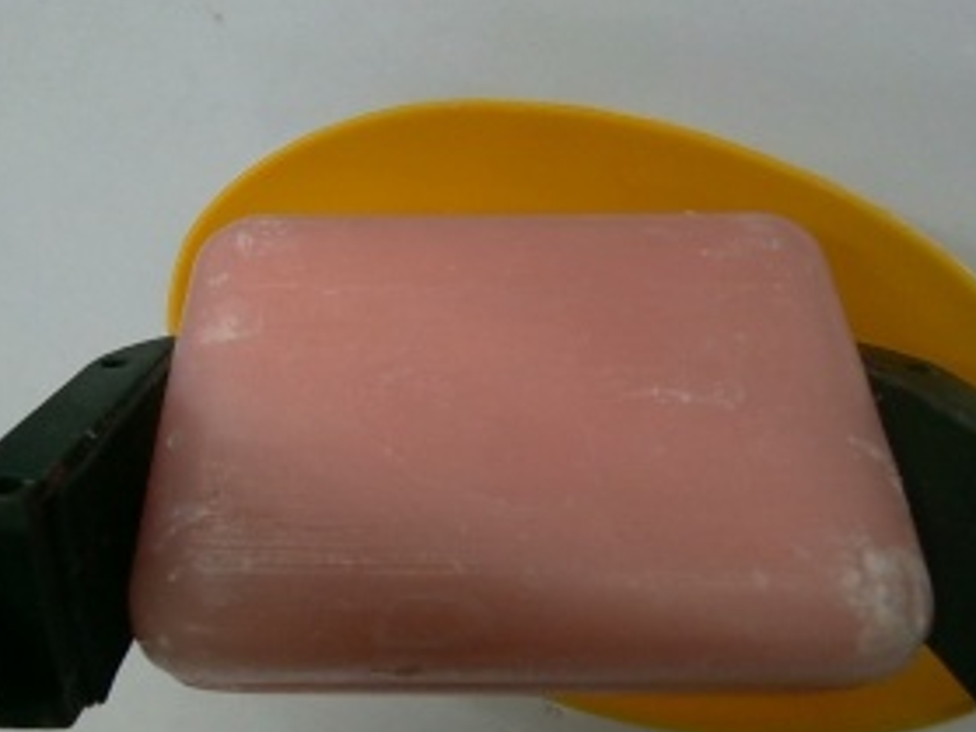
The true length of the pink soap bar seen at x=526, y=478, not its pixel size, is 7.0 centimetres.
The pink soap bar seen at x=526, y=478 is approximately 4.9 centimetres in width.
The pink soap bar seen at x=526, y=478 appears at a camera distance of 7.0 centimetres.
